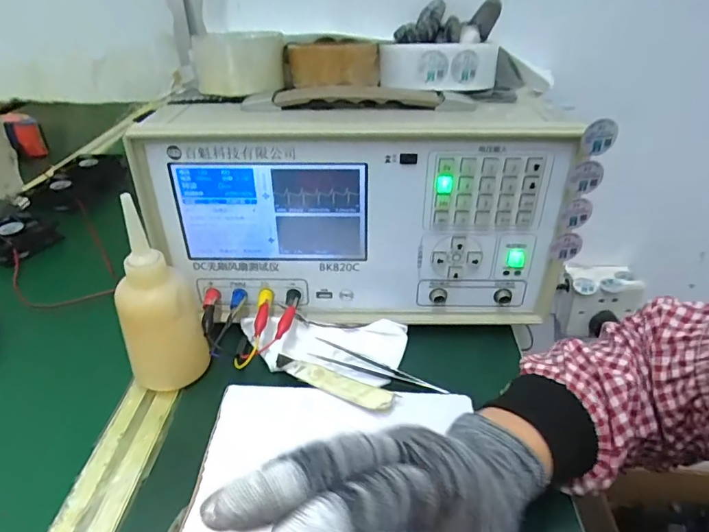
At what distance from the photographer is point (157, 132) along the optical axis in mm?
359

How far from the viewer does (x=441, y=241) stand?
40.9 centimetres

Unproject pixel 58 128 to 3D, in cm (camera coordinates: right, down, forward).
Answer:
(-83.7, -38.9, 135.1)

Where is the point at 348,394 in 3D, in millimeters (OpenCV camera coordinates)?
(-4, 99, 366)

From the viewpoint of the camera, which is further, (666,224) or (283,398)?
(666,224)

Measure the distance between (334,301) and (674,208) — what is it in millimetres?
428

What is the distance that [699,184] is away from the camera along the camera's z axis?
54.1 cm

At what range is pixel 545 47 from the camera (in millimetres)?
521

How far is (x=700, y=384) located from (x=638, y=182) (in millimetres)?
305

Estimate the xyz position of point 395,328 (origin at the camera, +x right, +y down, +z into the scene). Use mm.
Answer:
(38, 58, 443)

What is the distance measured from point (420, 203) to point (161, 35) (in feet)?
1.12

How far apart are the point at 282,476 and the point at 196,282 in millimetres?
299

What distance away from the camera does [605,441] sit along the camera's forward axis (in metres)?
0.30

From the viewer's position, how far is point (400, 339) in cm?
43.7

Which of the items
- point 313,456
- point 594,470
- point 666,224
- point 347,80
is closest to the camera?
point 313,456

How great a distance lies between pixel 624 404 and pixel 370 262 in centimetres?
21.8

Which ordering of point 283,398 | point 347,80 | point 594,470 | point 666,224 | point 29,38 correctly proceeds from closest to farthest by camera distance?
point 594,470
point 283,398
point 347,80
point 29,38
point 666,224

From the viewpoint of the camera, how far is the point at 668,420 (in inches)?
12.35

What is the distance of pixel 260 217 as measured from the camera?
404 millimetres

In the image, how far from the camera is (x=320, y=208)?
0.40 meters

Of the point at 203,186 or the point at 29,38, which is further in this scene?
the point at 29,38

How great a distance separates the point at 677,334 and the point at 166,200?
1.276 ft

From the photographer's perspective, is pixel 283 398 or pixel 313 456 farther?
pixel 283 398
